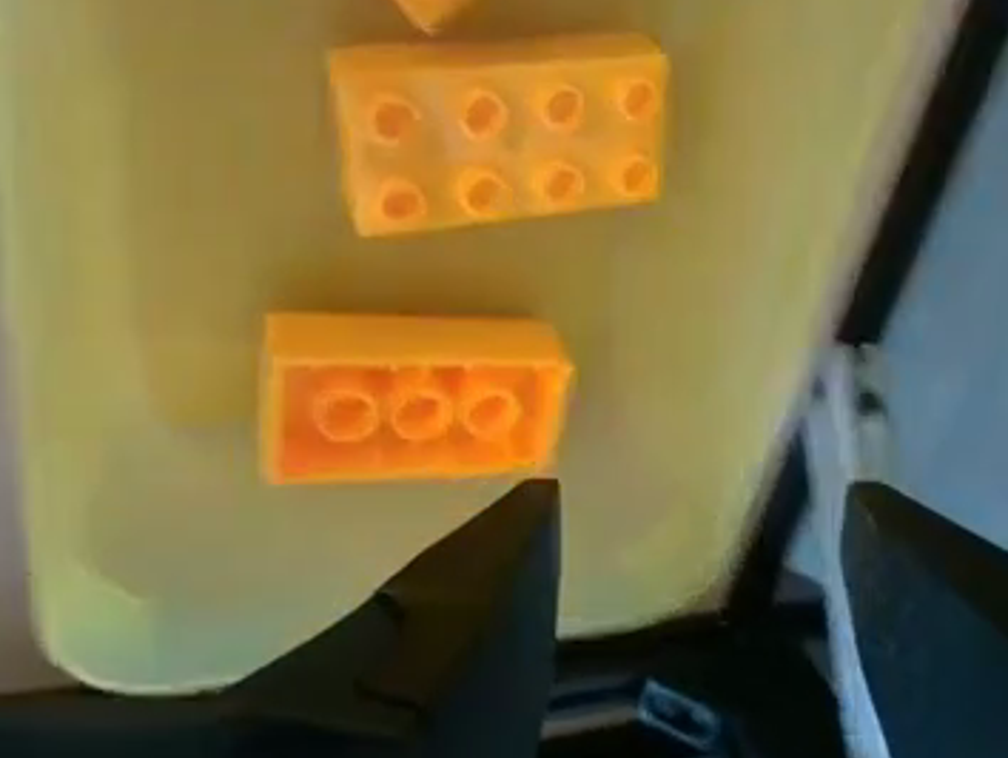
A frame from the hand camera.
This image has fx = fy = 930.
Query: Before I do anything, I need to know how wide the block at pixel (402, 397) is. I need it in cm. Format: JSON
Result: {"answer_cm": 3.7}
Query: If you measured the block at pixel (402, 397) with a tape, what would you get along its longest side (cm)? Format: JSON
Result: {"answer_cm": 6.7}
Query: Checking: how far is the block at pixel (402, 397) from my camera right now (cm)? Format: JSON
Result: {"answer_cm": 20.1}
